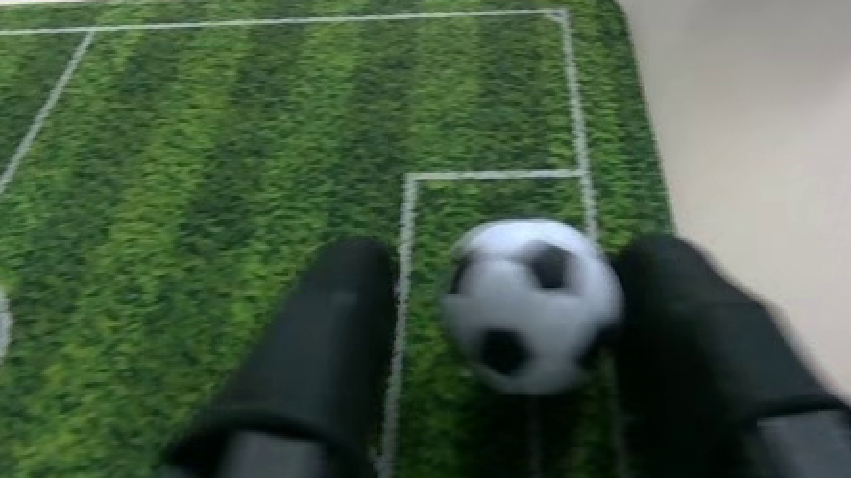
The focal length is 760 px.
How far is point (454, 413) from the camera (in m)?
0.106
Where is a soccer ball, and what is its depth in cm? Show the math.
Pixel: (533, 300)
Edges: (442, 307), (621, 307)
Apparent span = 621 − 442 = 179 px
Real span ≈ 2.4 cm
Depth = focal length × real span ÷ apparent span = 760 × 2.4 ÷ 179 = 10.2 cm
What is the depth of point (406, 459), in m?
0.104
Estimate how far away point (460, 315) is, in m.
0.102
